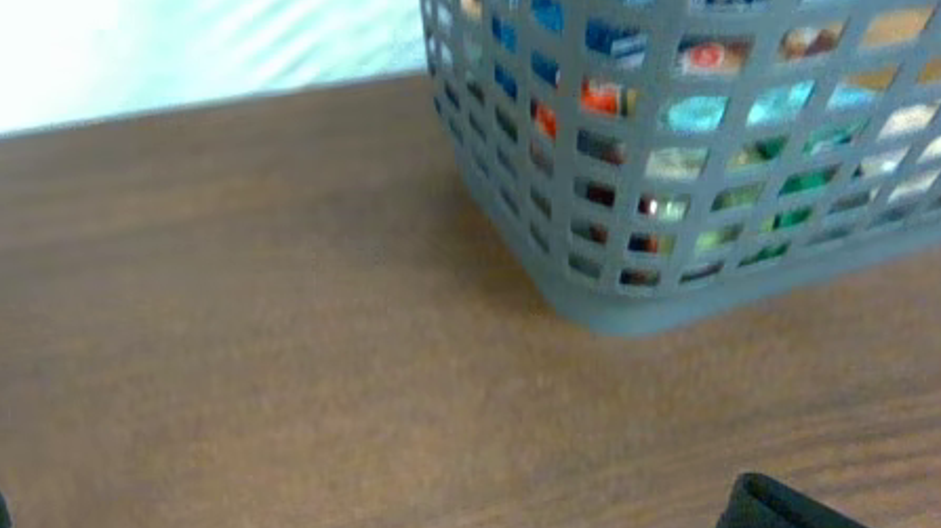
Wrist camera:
The sideways and vertical offset from the gripper's axis to the basket seen at <746, 72> is 12 centimetres to the right and 3 centimetres up.
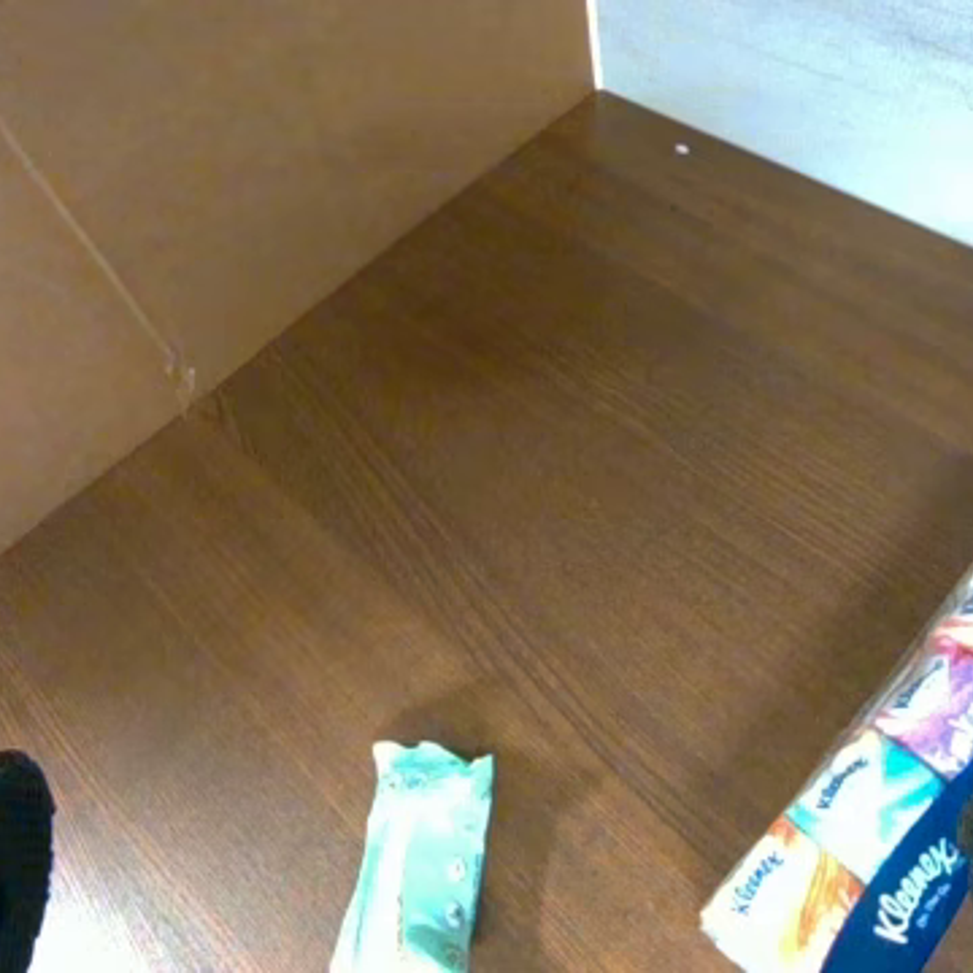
The sideways and vertical offset from the gripper's axis to the pale green packet seen at <417, 890> is 5 centimetres to the left and 25 centimetres down.
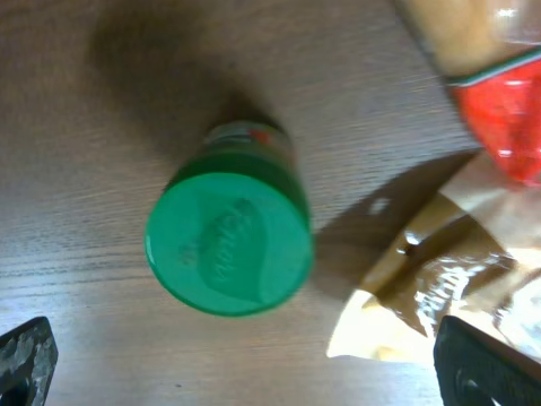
The sideways and vertical offset from the gripper's axis to the packet seen at <520, 50> is 11 centimetres to the right and 7 centimetres up.
